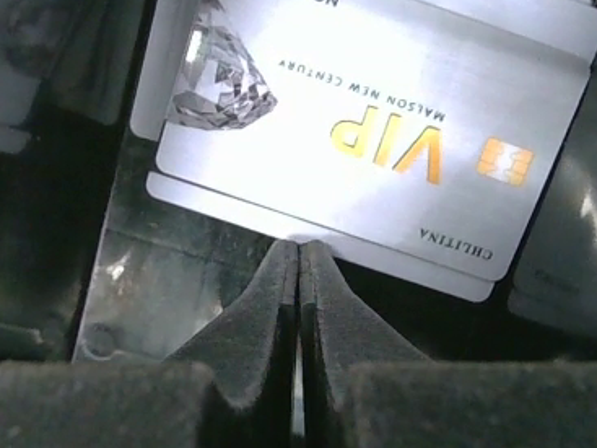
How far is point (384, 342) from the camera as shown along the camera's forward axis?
8.8 cm

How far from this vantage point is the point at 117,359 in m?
0.167

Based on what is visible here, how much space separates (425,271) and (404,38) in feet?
0.182

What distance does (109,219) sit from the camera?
0.158 metres

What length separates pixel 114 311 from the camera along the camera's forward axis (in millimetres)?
164

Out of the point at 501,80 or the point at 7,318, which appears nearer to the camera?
the point at 7,318

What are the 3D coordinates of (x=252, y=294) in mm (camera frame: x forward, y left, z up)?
(109, 8, -12)

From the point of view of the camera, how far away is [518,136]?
14.7 centimetres

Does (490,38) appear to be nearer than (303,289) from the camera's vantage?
No

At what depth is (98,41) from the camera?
0.404 feet

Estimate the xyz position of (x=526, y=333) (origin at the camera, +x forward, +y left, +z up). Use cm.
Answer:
(14.8, -5.2, -2.5)

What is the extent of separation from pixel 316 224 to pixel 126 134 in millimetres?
50

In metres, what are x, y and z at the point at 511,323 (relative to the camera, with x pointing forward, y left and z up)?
(0.152, -0.050, -0.023)

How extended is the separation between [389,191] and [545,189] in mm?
37

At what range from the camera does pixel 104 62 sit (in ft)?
0.426

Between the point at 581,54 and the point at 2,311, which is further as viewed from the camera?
the point at 581,54

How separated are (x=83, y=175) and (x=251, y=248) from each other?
43 mm

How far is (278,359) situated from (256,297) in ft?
0.083

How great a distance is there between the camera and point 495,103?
0.477 ft

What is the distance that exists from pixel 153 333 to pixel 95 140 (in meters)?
0.053

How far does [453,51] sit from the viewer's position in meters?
0.143
